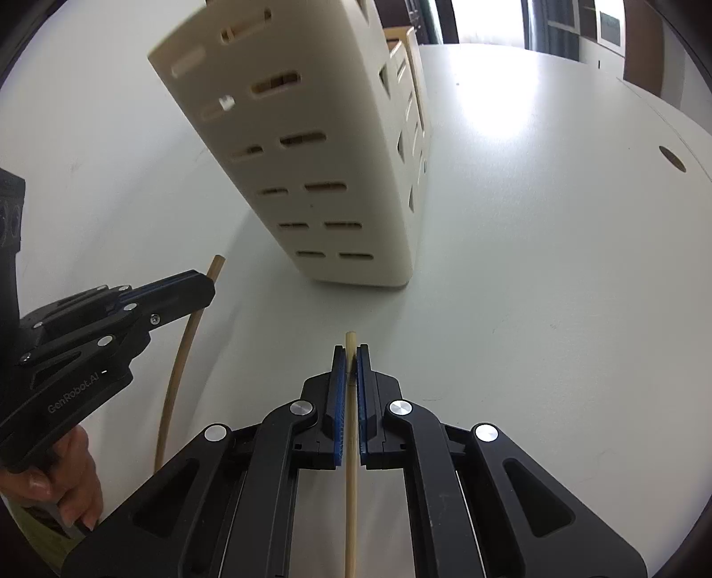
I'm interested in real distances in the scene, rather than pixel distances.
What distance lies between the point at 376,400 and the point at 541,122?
0.316 m

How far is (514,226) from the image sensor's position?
0.506 feet

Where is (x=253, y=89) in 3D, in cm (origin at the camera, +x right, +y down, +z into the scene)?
(-3.6, -7.1, 7.1)

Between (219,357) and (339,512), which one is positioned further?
(219,357)

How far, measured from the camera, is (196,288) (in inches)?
5.27

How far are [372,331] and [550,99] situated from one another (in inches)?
15.04

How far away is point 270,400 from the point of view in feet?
0.472

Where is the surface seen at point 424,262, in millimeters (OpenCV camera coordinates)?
(40, -17, 159)

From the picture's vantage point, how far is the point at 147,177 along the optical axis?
0.474m

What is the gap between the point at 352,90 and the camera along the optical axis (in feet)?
0.229

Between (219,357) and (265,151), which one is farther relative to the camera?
(219,357)

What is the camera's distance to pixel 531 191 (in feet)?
0.539

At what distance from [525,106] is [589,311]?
267 mm

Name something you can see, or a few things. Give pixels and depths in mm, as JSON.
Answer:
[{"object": "chopstick", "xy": [351, 466], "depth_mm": 107}]

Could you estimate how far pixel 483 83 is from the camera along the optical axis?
0.891ft

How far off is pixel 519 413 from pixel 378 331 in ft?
0.287

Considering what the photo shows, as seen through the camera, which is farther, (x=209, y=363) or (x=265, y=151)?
(x=209, y=363)

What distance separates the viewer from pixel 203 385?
16.2cm
